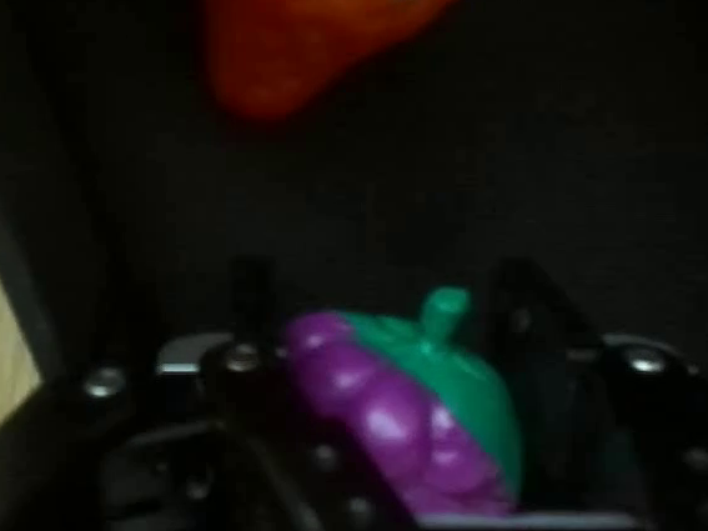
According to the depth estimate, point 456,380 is 14.8 centimeters from the camera.
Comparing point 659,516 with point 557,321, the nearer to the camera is point 659,516.
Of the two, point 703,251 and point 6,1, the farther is point 703,251.
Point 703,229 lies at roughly 19.2 centimeters from the camera.
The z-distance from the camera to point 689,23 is 18.0 centimeters.
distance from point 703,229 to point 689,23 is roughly 4.1 centimeters
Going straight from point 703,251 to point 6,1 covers 14.2 centimeters.
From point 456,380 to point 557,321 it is 1.8 centimeters.
